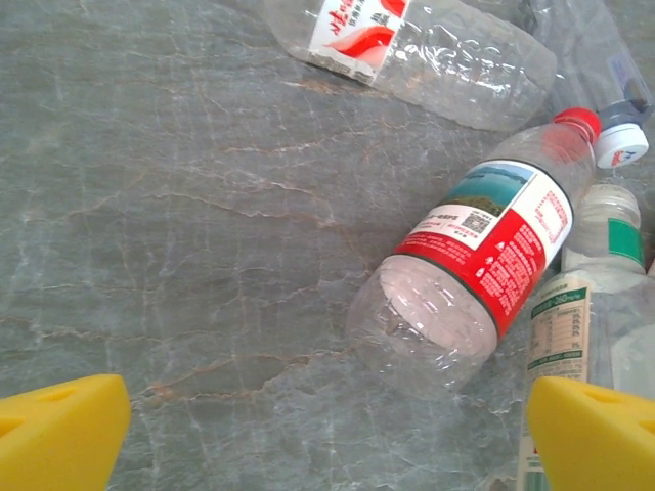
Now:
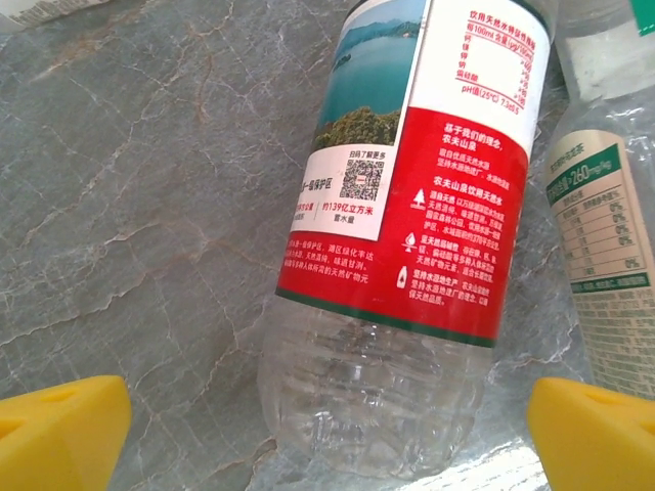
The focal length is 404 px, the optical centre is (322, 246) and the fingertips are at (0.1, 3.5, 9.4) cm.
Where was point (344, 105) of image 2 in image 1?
[474, 192]
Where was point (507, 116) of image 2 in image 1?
[547, 240]
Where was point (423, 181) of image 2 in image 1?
[505, 239]
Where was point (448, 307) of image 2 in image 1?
[494, 300]
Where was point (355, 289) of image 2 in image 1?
[455, 263]
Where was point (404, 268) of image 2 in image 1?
[482, 269]
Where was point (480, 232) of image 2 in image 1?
[519, 278]
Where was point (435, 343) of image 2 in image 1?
[483, 312]
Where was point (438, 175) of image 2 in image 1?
[512, 241]
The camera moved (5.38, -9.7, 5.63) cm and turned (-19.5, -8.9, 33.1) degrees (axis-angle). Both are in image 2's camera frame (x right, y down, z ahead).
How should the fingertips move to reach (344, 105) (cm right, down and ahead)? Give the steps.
Same point in image 1: (474, 192)
Lens distortion: small
Corrected for the turn = (474, 192) rotated by (19.5, 8.9, -33.1) degrees = (465, -81)
Parallax in y = -81 - 105 = -186 px
Pixels from centre = -81 - 246 = -327 px
Depth = (focal length * move down - pixels from centre * move ahead) / parallax = (404 * (-9.7) - (-327) * 5.63) / (-186) = (-3918.8 - (-1841.01)) / (-186) = -2077.79 / (-186) = 11.2 cm
Right of the camera = (x - centre x) * depth / focal length = (344 - 322) * 11.2 / 404 = 0.6 cm
Down from the camera = (y - centre y) * depth / focal length = (105 - 246) * 11.2 / 404 = -3.9 cm
From the fingertips = (right, down, depth) - fingertips = (0.6, -3.9, 11.2) - (0.1, 3.5, 9.4) = (0.5, -7.4, 1.8) cm
Between the fingers? no
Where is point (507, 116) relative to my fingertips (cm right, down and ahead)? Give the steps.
Same point in image 1: (547, 240)
Lens distortion: small
Corrected for the turn = (547, 240) rotated by (19.5, 8.9, -33.1) degrees = (577, -85)
Parallax in y = -85 - 116 = -201 px
Pixels from centre = -85 - 246 = -331 px
Depth = (focal length * move down - pixels from centre * move ahead) / parallax = (404 * (-9.7) - (-331) * 5.63) / (-201) = (-3918.8 - (-1863.53)) / (-201) = -2055.27 / (-201) = 10.2 cm
Right of the camera = (x - centre x) * depth / focal length = (507 - 322) * 10.2 / 404 = 4.7 cm
Down from the camera = (y - centre y) * depth / focal length = (116 - 246) * 10.2 / 404 = -3.3 cm
From the fingertips = (right, down, depth) - fingertips = (4.7, -3.3, 10.2) - (0.1, 3.5, 9.4) = (4.6, -6.8, 0.8) cm
Between the fingers? no
